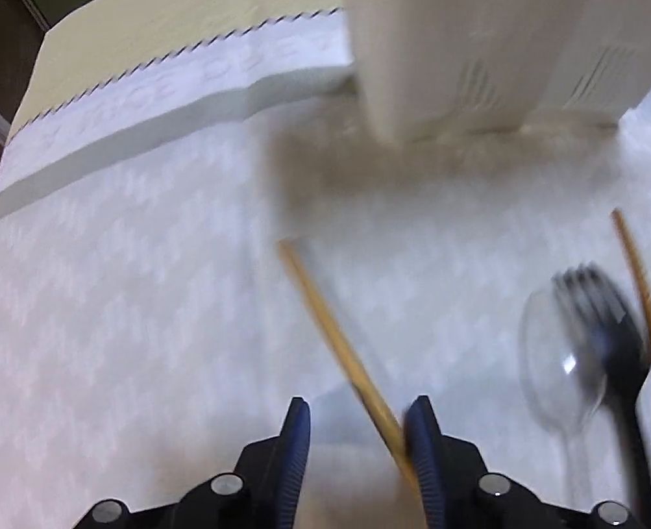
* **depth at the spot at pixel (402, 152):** 155 millimetres
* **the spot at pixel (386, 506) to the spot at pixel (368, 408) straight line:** 34 millimetres
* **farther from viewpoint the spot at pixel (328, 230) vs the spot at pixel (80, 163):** the spot at pixel (80, 163)
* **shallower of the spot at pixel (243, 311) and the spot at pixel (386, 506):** the spot at pixel (386, 506)
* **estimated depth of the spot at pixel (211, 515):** 64 millimetres
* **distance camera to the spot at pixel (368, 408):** 121 millimetres
